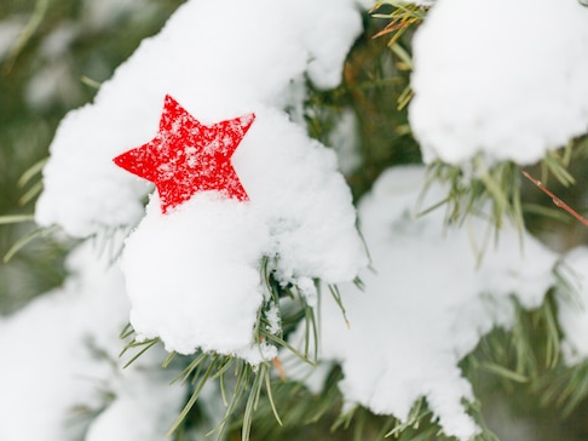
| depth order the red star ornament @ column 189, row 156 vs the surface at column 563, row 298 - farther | The surface at column 563, row 298 |
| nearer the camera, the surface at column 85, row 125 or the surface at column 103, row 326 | The surface at column 85, row 125 |
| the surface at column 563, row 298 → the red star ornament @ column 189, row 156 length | 22.2 cm |
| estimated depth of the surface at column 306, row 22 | 45.6 cm |
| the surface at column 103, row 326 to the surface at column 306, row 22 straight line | 21.3 cm |
